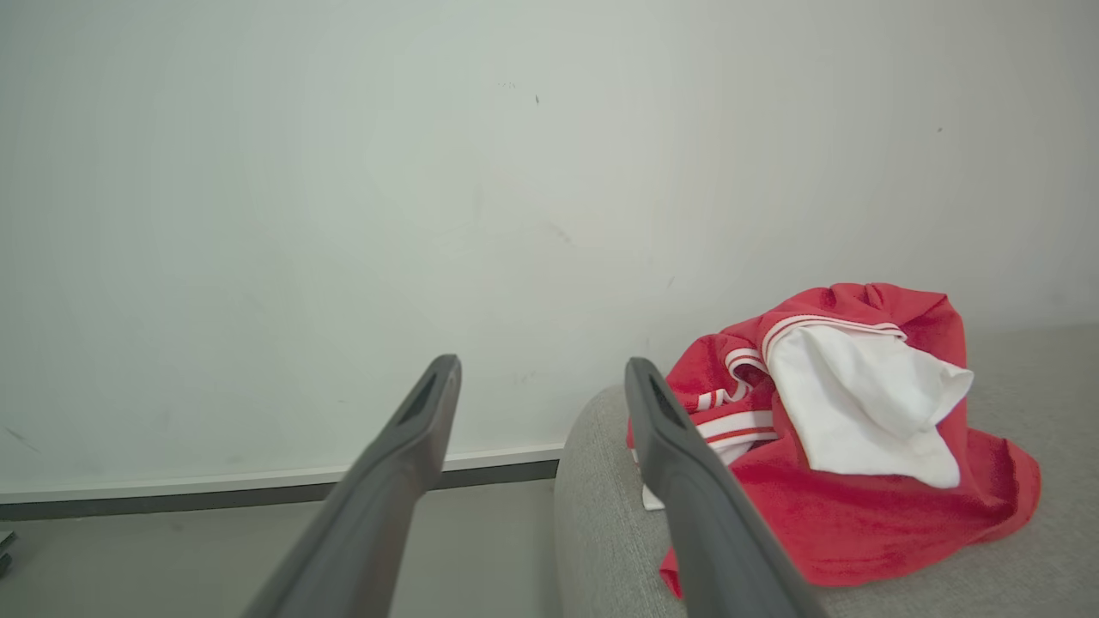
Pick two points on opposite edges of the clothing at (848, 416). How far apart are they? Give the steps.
True size ~ 16.8 cm
Edge pixels: (788, 301), (927, 565)
Apparent size = sqrt((927 - 788)**2 + (565 - 301)**2) = 298 px
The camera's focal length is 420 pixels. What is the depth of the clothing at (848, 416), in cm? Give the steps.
Depth = focal length * true size / apparent size = 420 * 16.8 / 298 = 23.7 cm
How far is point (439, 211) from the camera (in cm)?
53.5
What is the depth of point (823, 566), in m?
0.20
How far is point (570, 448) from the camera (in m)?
0.40
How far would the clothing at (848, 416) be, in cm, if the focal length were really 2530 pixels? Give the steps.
Depth = focal length * true size / apparent size = 2530 * 16.8 / 298 = 142.6 cm
